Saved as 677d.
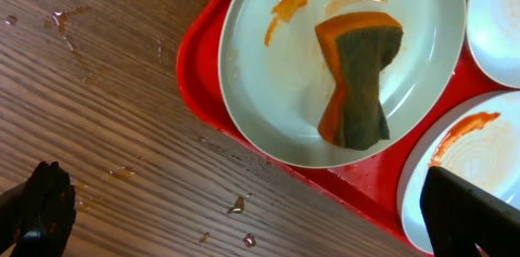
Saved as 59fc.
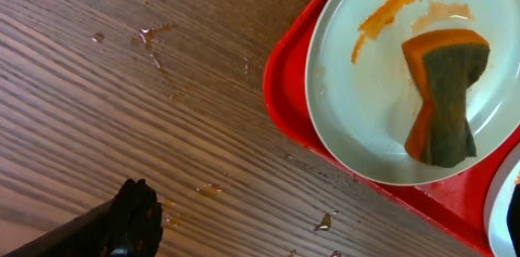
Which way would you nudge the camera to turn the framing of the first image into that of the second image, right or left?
left
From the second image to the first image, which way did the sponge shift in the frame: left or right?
left
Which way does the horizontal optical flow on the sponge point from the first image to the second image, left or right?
right
